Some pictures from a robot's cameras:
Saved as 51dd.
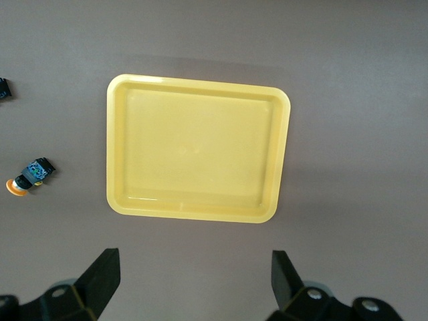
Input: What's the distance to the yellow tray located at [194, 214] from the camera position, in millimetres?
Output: 514 millimeters
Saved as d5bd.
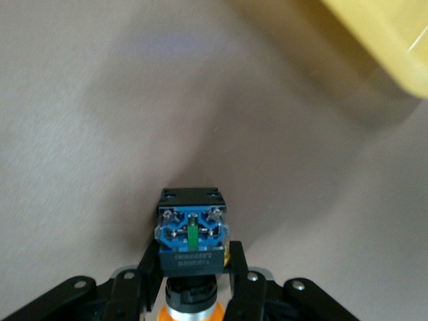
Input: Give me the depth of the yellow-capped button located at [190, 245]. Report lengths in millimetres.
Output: 124 millimeters
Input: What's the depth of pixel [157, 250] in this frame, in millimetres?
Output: 139 millimeters
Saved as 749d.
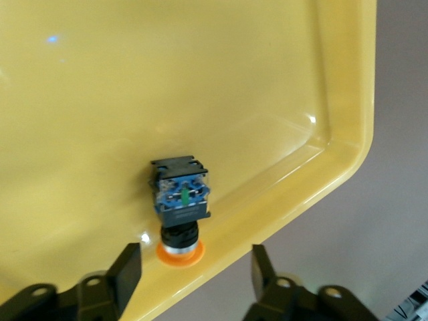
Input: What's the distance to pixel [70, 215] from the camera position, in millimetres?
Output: 178 millimeters
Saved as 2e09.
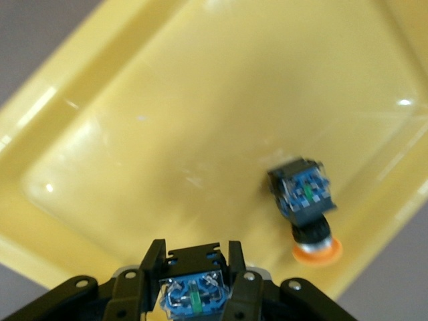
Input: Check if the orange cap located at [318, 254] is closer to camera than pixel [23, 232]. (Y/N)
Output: N
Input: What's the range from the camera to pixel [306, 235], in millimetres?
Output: 197 millimeters
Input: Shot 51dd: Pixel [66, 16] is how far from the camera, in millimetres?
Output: 460 millimeters
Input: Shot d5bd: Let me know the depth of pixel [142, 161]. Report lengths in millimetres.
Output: 143 millimeters
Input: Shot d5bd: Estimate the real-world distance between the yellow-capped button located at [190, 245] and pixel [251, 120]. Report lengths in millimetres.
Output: 76 millimeters
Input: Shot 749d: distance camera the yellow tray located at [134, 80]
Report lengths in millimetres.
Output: 161 millimeters
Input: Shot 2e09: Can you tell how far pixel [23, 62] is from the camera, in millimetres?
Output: 157 millimeters
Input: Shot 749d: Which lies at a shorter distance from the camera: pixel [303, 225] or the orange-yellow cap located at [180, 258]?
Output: the orange-yellow cap located at [180, 258]
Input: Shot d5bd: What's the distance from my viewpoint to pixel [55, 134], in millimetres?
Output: 132 millimeters
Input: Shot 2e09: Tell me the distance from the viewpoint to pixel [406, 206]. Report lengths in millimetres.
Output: 219 millimeters
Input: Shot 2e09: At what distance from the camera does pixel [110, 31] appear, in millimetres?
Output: 147 millimeters
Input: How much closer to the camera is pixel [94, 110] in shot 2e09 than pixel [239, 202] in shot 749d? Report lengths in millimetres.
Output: 72 millimeters
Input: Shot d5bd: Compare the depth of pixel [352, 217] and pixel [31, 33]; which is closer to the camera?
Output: pixel [31, 33]
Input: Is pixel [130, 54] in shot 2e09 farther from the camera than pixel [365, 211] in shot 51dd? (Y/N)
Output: N
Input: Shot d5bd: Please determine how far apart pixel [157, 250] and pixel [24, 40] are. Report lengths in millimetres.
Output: 122 millimeters
